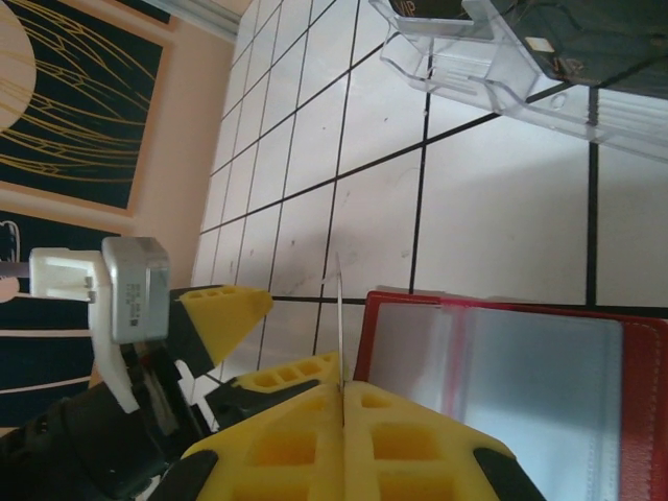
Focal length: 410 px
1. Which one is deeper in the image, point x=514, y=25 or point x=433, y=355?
point x=433, y=355
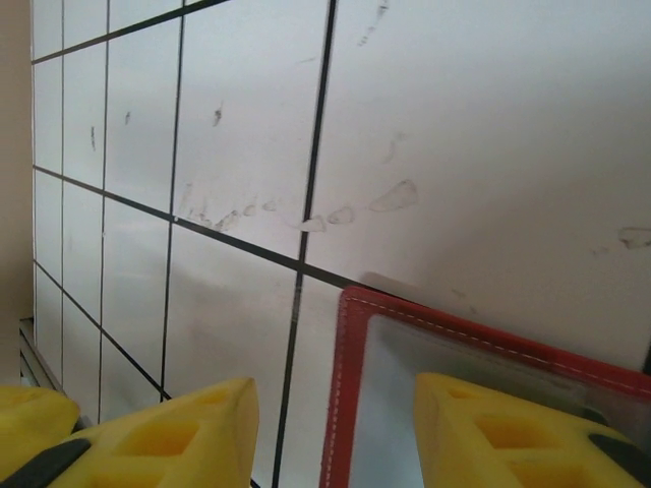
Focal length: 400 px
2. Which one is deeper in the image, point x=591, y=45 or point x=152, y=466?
point x=591, y=45
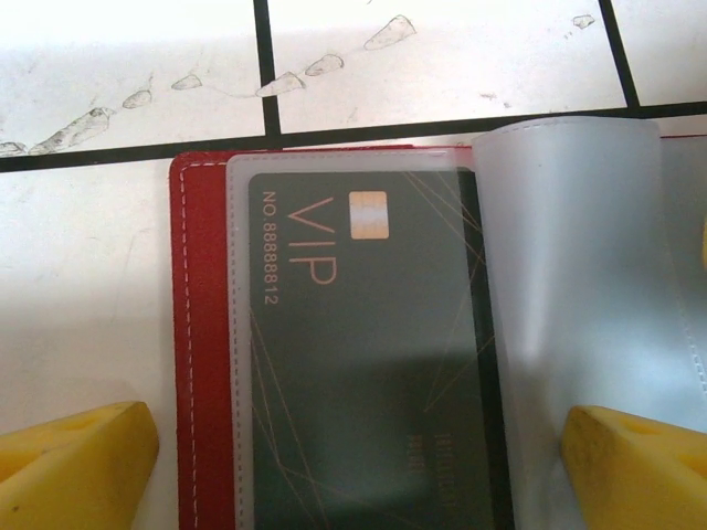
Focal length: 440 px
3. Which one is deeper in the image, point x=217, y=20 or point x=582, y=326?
point x=217, y=20
